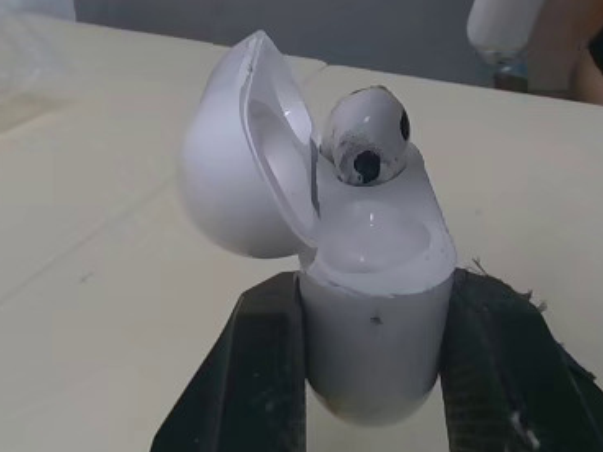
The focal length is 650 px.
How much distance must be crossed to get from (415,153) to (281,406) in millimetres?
45

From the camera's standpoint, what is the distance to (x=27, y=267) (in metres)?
0.330

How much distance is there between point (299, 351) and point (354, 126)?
31 mm

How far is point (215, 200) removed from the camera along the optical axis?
86 mm

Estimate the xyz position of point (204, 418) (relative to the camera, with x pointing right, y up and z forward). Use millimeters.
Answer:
(-10, -20, 66)

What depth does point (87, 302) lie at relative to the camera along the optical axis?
0.306m

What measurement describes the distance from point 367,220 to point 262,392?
0.028m

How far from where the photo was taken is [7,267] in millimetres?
330

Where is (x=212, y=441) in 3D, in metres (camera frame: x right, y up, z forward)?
(-0.009, -0.021, 0.063)

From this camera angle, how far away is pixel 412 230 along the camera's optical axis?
8.3 cm

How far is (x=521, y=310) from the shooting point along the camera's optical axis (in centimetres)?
7.5

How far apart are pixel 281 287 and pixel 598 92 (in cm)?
87.1

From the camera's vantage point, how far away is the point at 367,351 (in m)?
0.081

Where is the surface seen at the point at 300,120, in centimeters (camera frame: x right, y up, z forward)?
(0.0, 1.6, 9.9)

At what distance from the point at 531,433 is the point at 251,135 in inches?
1.91

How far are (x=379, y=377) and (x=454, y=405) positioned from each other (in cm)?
1.0

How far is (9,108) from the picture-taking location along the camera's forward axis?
0.507 m

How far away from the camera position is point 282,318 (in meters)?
0.077
